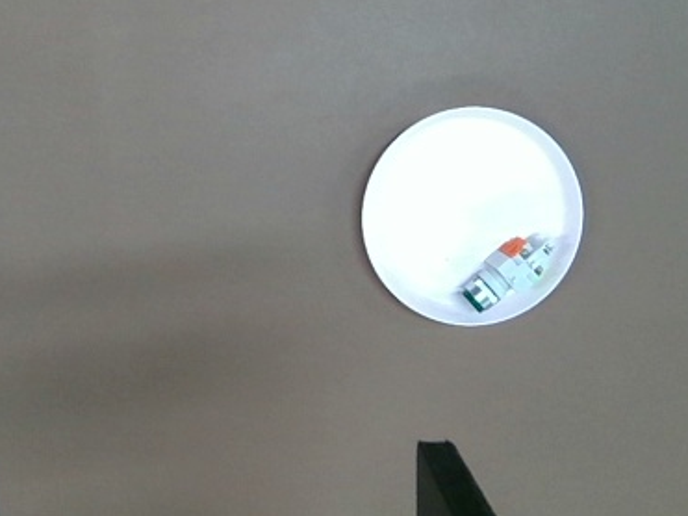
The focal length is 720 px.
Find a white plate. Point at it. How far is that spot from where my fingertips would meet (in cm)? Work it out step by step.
Where the fingertips would meet: at (205, 457), depth ≈ 16.4 cm
White plate: at (473, 179), depth ≈ 60.9 cm
Ahead = object depth - fingertip depth = 60.9 - 16.4 = 44.5 cm
Right of the fingertips ≈ 19.8 cm
Down from the fingertips ≈ -7.4 cm
Straight-line distance = √(ahead² + right² + down²) = √(44.5² + 19.8² + (-7.4)²) = 49.3 cm
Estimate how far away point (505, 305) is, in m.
0.606
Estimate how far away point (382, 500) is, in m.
0.640
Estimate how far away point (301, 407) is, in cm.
63.6
